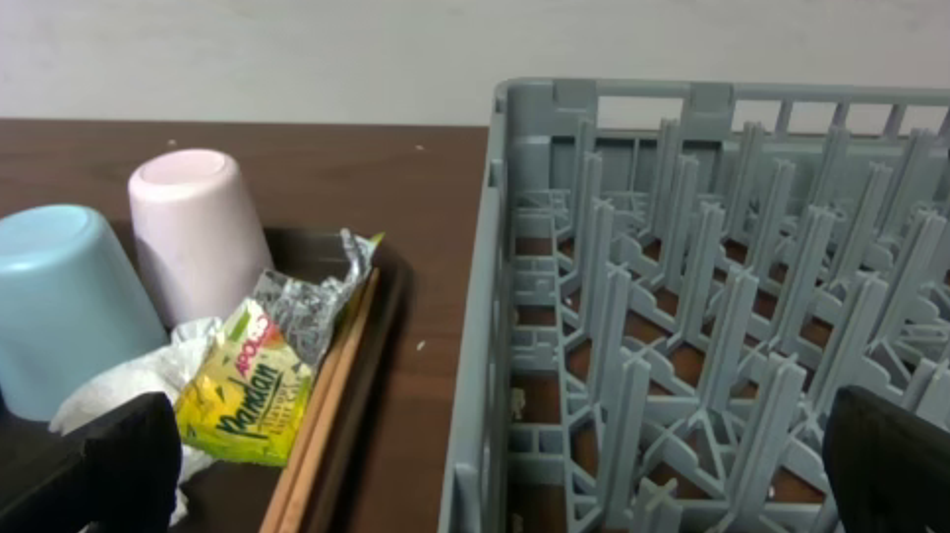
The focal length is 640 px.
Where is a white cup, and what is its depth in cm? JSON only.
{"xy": [203, 254], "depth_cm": 33.5}
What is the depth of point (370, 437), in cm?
30.1
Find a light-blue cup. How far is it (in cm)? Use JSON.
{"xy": [67, 319], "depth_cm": 28.2}
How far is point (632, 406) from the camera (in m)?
0.233
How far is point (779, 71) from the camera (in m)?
0.585
